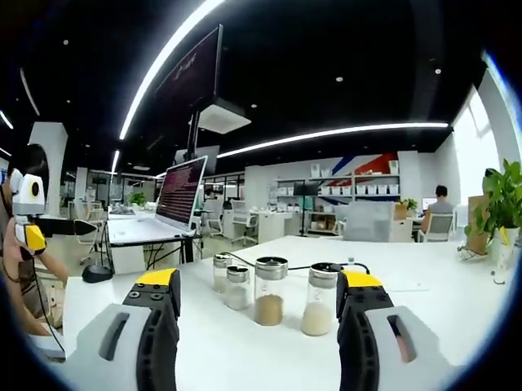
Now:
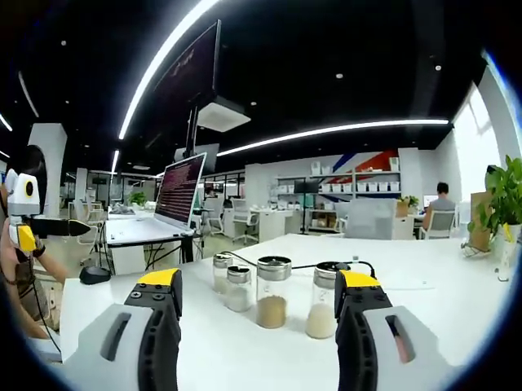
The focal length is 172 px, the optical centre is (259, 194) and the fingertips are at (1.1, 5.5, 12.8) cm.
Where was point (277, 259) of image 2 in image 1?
[275, 260]
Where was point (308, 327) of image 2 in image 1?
[303, 325]
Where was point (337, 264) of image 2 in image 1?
[331, 265]
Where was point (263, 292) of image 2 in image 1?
[260, 291]
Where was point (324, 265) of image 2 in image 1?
[319, 266]
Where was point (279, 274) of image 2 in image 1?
[276, 274]
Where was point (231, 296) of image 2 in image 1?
[230, 294]
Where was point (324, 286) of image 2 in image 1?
[319, 285]
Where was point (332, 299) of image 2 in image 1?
[331, 299]
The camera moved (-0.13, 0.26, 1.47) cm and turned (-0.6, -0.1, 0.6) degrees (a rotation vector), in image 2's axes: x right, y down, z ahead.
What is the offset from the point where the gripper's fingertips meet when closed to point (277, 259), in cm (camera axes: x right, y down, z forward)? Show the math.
Same point in image 1: (275, 260)
Lens distortion: small
Without the rotation = (275, 260) rotated by (0.6, 0.1, -0.6) degrees = (276, 258)
Shift in x = 276 - 277 = -1 px, too small to triangulate
Depth by eye ≈ 25.9 cm
Right of the camera ≈ 2.8 cm
Down from the camera ≈ 10.3 cm
Offset = (right, down, depth) - fingertips = (2.8, 10.3, 25.9) - (1.1, 5.5, 12.8) = (1.7, 4.8, 13.1) cm
Would the fingertips close on that exact spot? no
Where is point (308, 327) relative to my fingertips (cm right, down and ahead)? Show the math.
Same point in image 1: (303, 325)
Lens distortion: too large to triangulate
Depth by eye ≈ 20.5 cm
Right of the camera ≈ 7.8 cm
Down from the camera ≈ 21.2 cm
Offset = (right, down, depth) - fingertips = (7.8, 21.2, 20.5) - (1.1, 5.5, 12.8) = (6.7, 15.7, 7.7) cm
Would the fingertips close on that exact spot? no
